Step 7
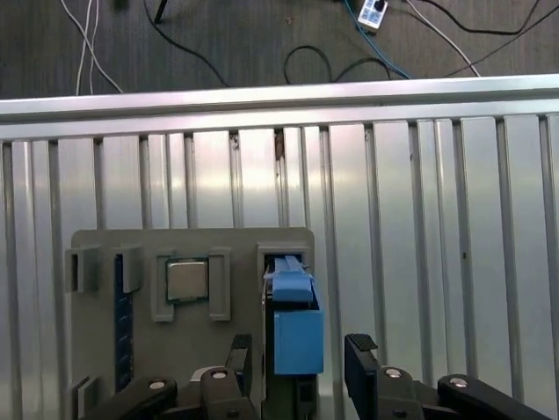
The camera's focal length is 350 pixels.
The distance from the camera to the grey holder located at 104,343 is 289 millimetres.
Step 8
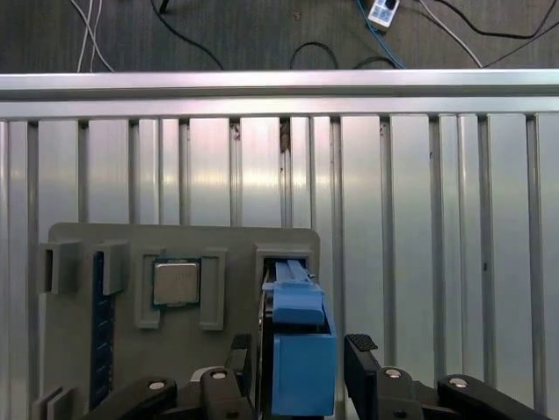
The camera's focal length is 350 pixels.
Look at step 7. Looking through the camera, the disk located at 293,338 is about 145 millimetres away.
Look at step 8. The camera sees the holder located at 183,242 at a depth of 263 millimetres.
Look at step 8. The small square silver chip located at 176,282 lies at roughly 253 millimetres from the camera.
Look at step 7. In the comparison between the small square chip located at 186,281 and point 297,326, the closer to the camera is point 297,326.
